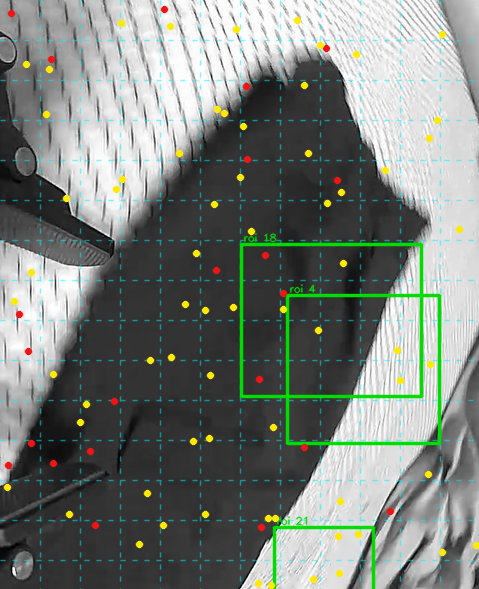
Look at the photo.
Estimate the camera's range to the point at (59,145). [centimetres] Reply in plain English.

I'd estimate 13.5 cm.

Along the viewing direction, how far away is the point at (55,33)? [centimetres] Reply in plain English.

Around 12.1 cm.

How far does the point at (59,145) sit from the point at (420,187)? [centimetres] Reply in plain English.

About 35.9 cm apart.

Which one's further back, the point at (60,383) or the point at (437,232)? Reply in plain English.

The point at (437,232) is the farther one.

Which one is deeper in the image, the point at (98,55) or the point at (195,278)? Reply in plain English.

That's the point at (195,278).

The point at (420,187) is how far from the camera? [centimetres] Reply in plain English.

About 38.3 cm.

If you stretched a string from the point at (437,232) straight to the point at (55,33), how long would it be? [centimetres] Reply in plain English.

Somewhere around 44.1 cm.

